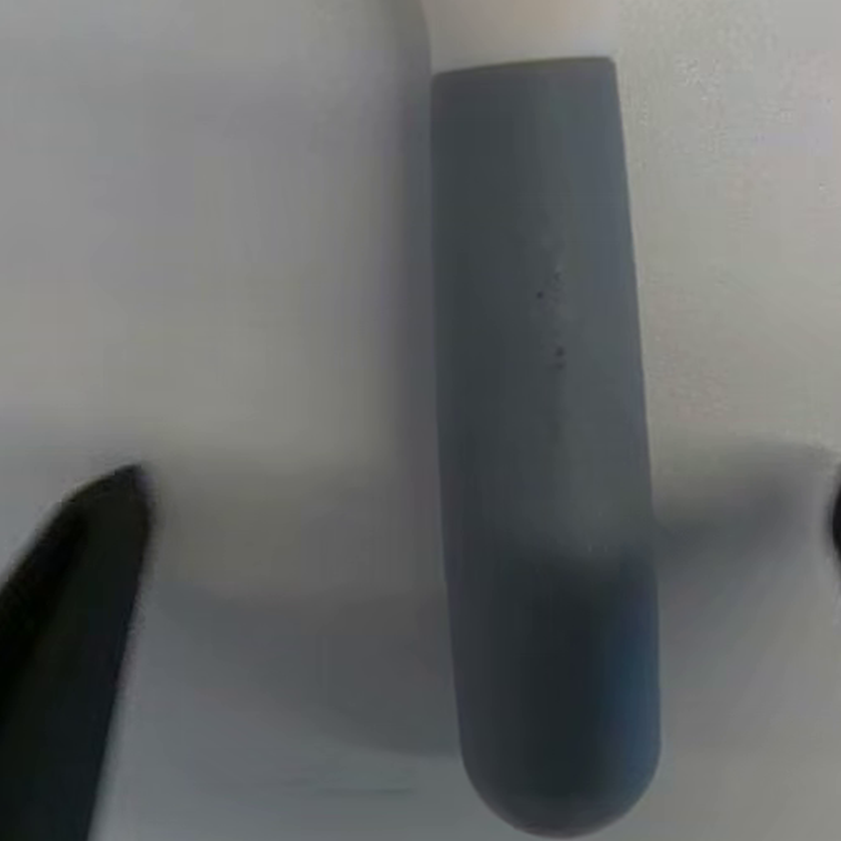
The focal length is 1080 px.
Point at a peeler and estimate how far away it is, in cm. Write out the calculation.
Pixel: (544, 442)
Endpoints: (436, 392), (641, 378)
Apparent size = √((641 - 436)² + (392 - 378)²) = 205 px
Actual size ≈ 2.1 cm
Depth = focal length × actual size / apparent size = 1080 × 2.1 / 205 = 11.1 cm
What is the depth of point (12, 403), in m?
0.120
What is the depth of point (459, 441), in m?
0.113
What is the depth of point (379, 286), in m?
0.118
